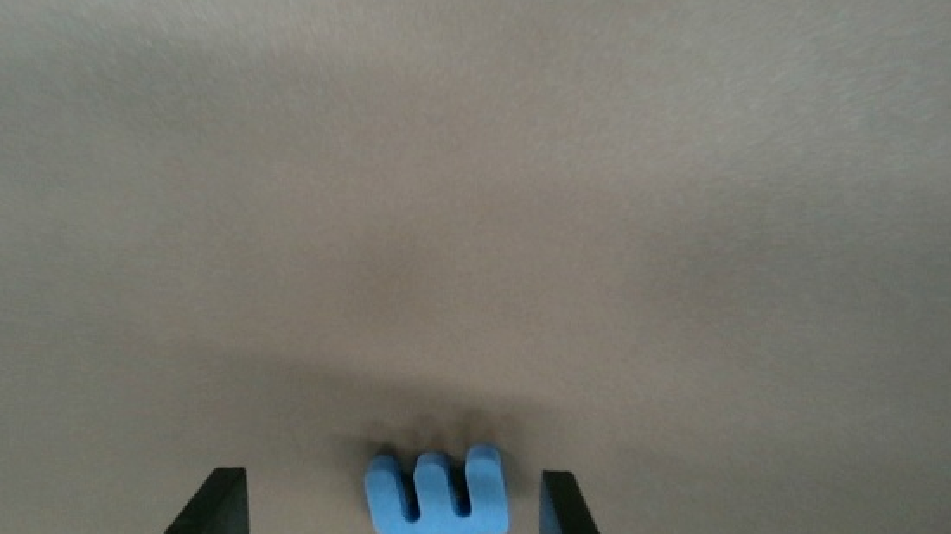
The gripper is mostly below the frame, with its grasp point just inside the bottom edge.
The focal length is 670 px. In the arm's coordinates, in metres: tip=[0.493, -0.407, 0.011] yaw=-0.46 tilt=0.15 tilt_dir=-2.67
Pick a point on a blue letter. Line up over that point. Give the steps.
Blue letter: pixel (434, 496)
Going straight down, the gripper lands at: (396, 506)
Error right in the image ≈ 0.010 m
Error up in the image ≈ 0.003 m
Image right, in the arm's axes = (cos(yaw), sin(yaw)) = (cos(-0.46), sin(-0.46)) = (0.896, -0.444)
Image up, in the arm's axes = (-sin(yaw), cos(yaw)) = (0.444, 0.896)
Move = error right · image right + error up · image up = 0.010 · (0.896, -0.444) + 0.003 · (0.444, 0.896) = (0.010, -0.002) m
New position = tip + move = (0.493, -0.407) + (0.010, -0.002) = (0.503, -0.409) m
Distance to move = √(0.010² + (-0.002)²) = 0.010 m
Lined up to begin with (within 0.02 m)? 0.010 < 0.02, so yes
